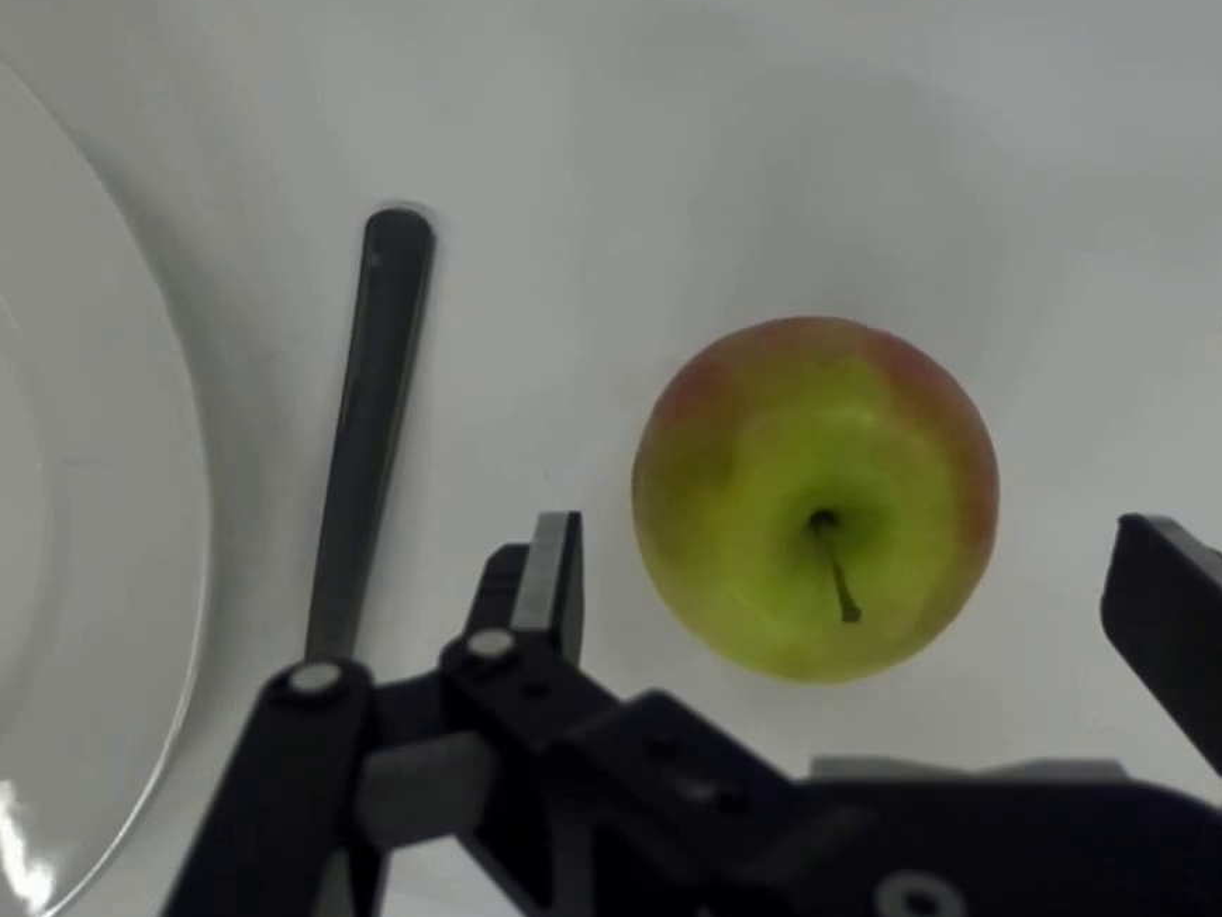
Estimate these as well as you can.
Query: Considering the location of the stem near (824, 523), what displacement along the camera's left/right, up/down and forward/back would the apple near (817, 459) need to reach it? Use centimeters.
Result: 0.2 cm right, 1.1 cm down and 0.4 cm forward
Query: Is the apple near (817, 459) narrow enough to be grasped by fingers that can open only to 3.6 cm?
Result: no
